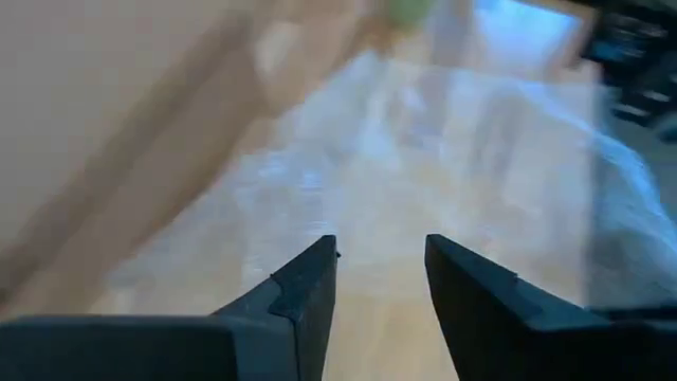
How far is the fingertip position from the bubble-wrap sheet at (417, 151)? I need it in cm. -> Approximately 31.2 cm.
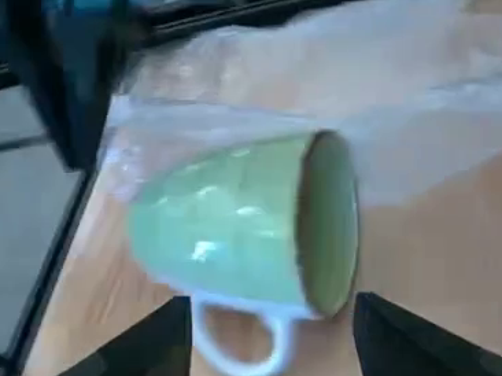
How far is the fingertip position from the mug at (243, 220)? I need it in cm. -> Approximately 8.3 cm.
